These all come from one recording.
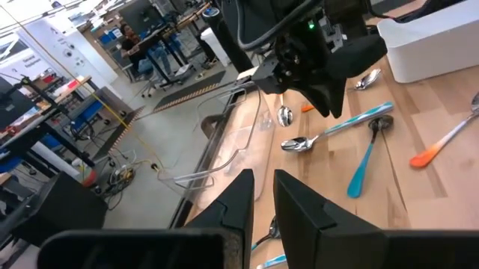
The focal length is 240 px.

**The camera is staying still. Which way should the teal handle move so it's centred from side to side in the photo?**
Left.

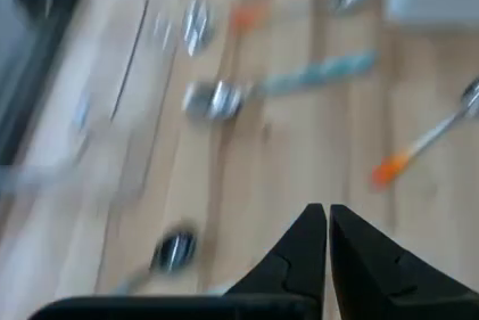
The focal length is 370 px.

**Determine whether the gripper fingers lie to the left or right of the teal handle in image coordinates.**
Left.

